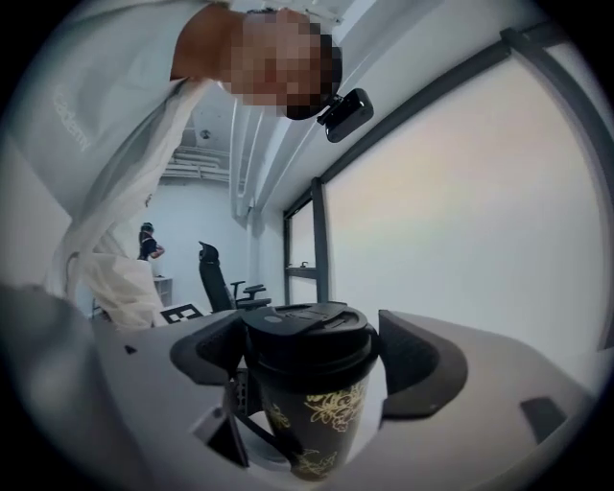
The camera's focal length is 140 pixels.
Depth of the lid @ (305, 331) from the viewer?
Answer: 7.7 centimeters from the camera.
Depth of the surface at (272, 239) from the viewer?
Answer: 208.3 centimeters from the camera.
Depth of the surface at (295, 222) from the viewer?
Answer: 193.3 centimeters from the camera.
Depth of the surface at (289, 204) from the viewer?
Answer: 201.2 centimeters from the camera.
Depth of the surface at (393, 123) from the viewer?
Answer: 64.3 centimeters from the camera.
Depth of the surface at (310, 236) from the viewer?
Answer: 153.8 centimeters from the camera.
